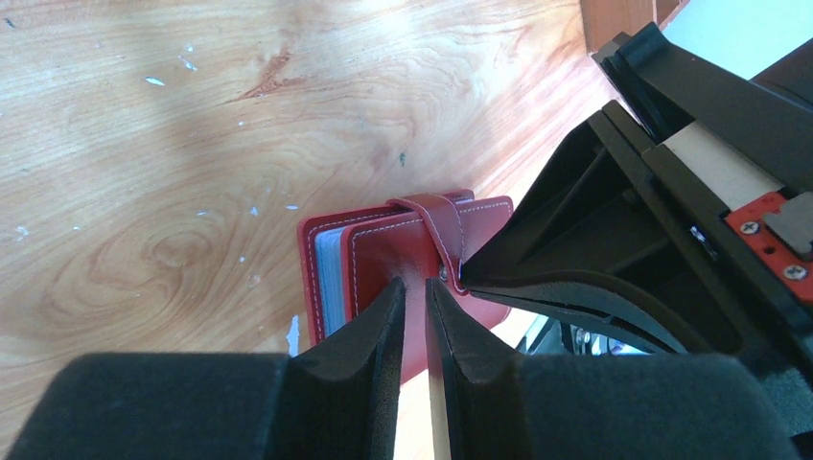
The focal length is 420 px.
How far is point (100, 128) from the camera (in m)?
0.104
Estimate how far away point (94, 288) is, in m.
0.105
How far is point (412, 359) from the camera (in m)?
0.161
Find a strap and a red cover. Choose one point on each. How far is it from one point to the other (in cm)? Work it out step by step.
Strap: at (435, 208), depth: about 16.3 cm
Red cover: at (402, 241), depth: about 14.9 cm
Gap across the image: about 1.8 cm
Depth gap = 16.3 - 14.9 = 1.4 cm
Distance = sqrt(gap across the image^2 + depth gap^2) = sqrt(1.8^2 + 1.4^2) = 2.3 cm
